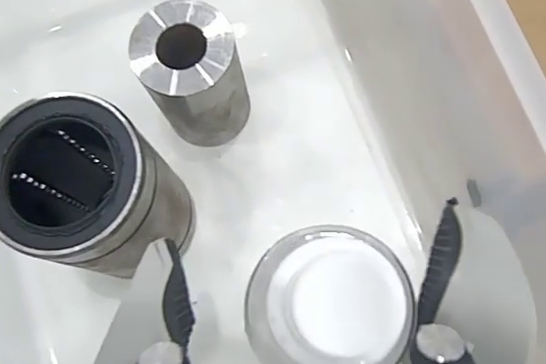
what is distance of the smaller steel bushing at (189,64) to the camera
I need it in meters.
Approximately 0.168m.

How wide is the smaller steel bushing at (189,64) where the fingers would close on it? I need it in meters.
I'd put it at 0.036m.

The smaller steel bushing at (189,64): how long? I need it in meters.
Probably 0.057m.

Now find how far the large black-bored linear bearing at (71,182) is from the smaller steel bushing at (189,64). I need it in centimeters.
That's roughly 6.2cm.

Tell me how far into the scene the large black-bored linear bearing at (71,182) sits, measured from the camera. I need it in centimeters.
Roughly 17.2cm from the viewpoint.

